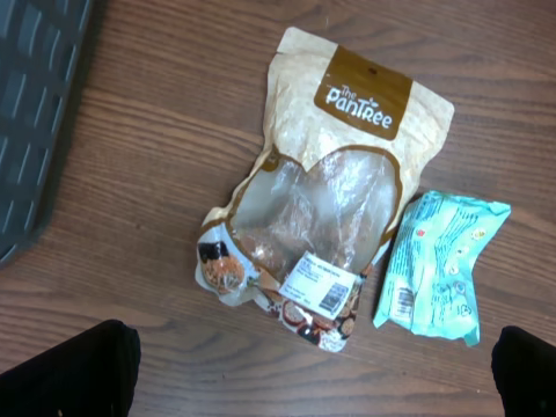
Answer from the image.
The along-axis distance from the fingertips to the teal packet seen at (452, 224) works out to 18.1 centimetres.
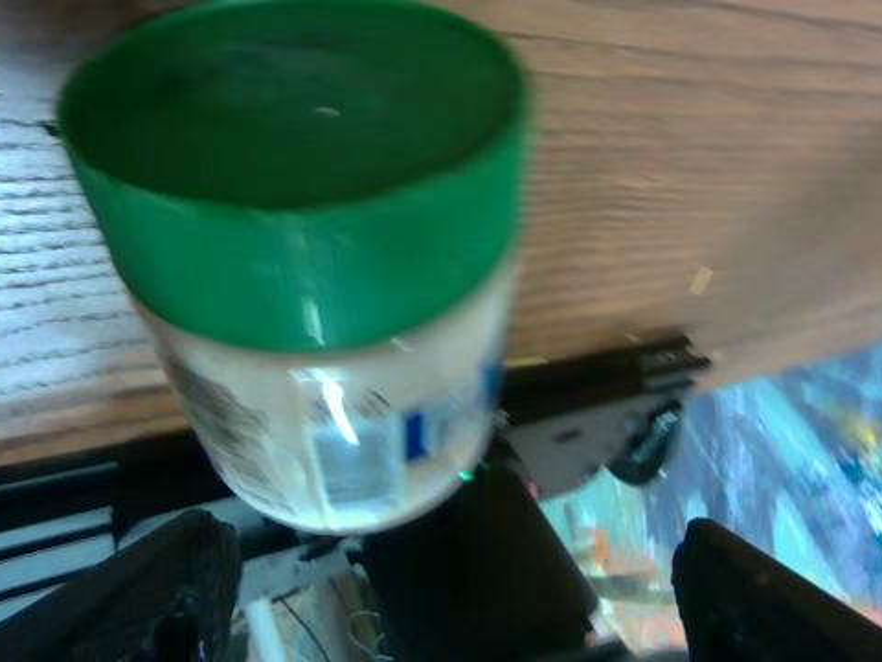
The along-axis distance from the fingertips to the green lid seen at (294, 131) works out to 1.0 centimetres.
